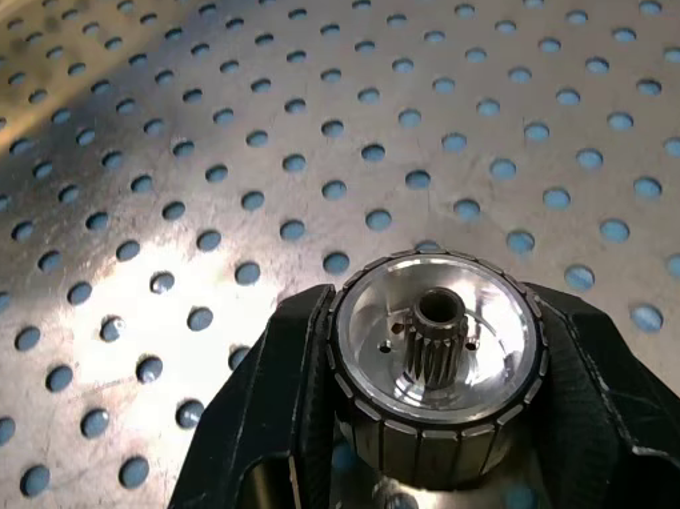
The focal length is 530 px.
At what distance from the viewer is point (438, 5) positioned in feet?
0.554

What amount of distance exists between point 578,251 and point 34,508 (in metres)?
0.125

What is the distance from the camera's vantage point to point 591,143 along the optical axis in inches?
5.21

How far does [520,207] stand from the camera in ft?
0.413

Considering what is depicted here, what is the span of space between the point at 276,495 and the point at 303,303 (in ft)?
0.114

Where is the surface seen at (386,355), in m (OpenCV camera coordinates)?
(0.008, 0.016, 0.086)

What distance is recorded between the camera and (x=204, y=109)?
0.160 m

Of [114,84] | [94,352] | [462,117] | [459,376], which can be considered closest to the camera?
[459,376]

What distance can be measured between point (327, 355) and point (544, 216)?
0.069 m

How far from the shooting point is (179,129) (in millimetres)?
158

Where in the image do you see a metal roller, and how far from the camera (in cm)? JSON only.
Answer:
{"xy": [435, 367], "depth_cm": 7.9}

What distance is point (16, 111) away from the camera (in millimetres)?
174

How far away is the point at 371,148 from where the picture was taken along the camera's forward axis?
14.2 centimetres

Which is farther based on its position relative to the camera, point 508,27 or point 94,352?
point 508,27

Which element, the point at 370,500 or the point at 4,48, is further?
the point at 4,48

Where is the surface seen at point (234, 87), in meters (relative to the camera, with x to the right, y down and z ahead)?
(-0.032, -0.052, 0.164)

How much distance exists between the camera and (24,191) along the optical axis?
0.154 meters
